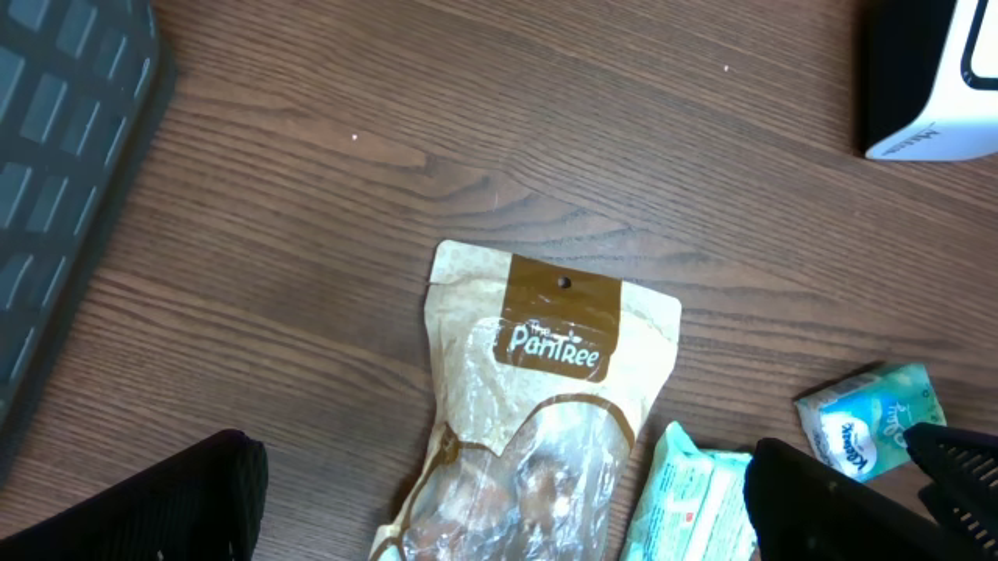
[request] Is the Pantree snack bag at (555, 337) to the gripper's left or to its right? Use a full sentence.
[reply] Aligning the TCP with the Pantree snack bag at (555, 337) requires a shift to the right.
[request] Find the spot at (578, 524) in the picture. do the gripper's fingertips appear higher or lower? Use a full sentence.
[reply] The gripper's fingertips are higher in the picture.
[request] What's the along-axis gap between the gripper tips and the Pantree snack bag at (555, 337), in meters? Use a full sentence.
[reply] The along-axis distance from the fingertips to the Pantree snack bag at (555, 337) works out to 0.170 meters.
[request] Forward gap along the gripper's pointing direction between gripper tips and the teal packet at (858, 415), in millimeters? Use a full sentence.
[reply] Only counting the approach direction, the teal packet at (858, 415) is forward of the fingertip plane by 163 millimeters.
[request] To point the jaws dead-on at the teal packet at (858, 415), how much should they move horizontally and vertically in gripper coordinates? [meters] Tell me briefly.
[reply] Move 0.213 meters to the right and 0.131 meters down.
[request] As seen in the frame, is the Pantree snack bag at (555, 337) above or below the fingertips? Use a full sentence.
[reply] In the frame, the Pantree snack bag at (555, 337) is above the fingertips.
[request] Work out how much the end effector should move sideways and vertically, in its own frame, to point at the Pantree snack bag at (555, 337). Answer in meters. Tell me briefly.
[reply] Go 0.031 meters to the right and 0.080 meters down.
